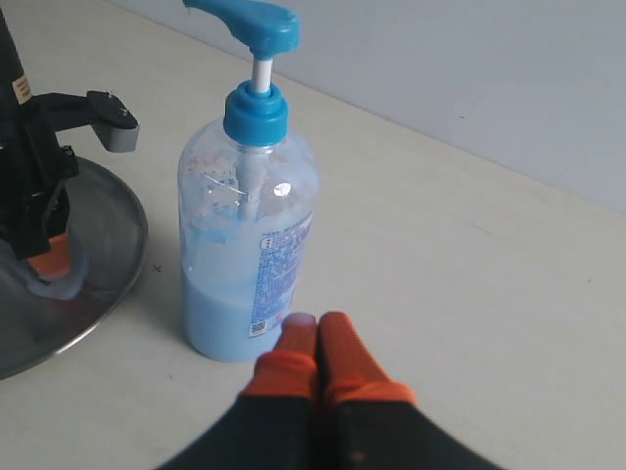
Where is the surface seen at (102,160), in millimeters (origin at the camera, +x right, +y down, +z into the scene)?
(-222, -60, 515)

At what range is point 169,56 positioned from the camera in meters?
0.686

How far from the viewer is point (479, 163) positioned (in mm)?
621

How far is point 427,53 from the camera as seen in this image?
57.9cm

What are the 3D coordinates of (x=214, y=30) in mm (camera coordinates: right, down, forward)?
(-141, -270, 707)

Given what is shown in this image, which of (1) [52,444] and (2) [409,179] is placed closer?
(1) [52,444]

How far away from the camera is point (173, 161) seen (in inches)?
20.89

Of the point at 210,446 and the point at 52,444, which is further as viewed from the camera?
the point at 52,444

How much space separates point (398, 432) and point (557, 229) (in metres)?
0.551

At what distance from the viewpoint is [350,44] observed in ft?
2.031

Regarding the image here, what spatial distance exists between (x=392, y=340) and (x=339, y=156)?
252 millimetres

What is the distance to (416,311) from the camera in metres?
0.439

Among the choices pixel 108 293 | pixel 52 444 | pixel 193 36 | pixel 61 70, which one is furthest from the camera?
pixel 193 36

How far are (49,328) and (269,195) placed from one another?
227 mm

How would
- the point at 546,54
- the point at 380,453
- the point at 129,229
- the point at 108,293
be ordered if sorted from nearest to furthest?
the point at 380,453
the point at 108,293
the point at 129,229
the point at 546,54

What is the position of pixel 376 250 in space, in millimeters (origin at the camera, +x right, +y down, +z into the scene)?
(65, 34, 485)

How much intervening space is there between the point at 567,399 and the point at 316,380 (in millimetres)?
384

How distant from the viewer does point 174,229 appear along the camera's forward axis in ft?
1.517

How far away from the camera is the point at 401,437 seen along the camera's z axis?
6.8cm

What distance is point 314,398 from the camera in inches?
3.93

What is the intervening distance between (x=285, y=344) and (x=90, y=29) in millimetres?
741

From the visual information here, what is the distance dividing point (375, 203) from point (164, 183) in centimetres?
22.7
